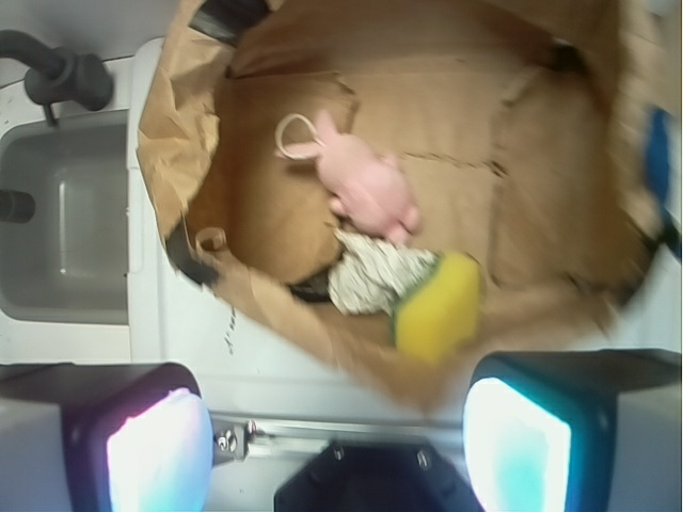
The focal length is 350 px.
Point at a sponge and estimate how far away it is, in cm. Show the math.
Location: (434, 317)
Edge pixels: (416, 286), (471, 337)
Apparent span = sqrt((471 - 416)^2 + (337 - 286)^2) = 75 px
Real span ≈ 3.9 cm
Distance from the camera = focal length * real span / apparent span = 350 * 3.9 / 75 = 18.2 cm
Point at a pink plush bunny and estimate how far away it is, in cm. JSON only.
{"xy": [366, 181], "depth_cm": 20.9}
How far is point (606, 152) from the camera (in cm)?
22.2
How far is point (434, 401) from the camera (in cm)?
12.5
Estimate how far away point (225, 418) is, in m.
0.27
